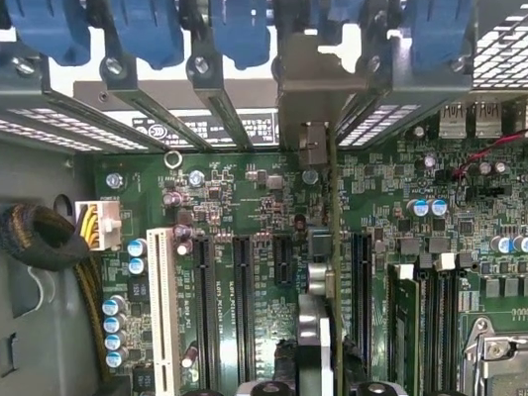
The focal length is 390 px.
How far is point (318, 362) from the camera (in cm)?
13.3
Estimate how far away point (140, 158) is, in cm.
19.9
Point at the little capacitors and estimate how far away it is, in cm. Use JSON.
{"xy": [114, 327], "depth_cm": 19.7}
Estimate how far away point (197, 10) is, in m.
0.085
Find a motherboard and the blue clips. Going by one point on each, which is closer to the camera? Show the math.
Motherboard: pixel (259, 243), depth ≈ 20.5 cm
Blue clips: pixel (239, 30), depth ≈ 8.0 cm
Compare the depths: 8.0 < 20.5
Closer: blue clips
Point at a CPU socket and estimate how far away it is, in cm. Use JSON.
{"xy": [525, 366], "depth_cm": 21.2}
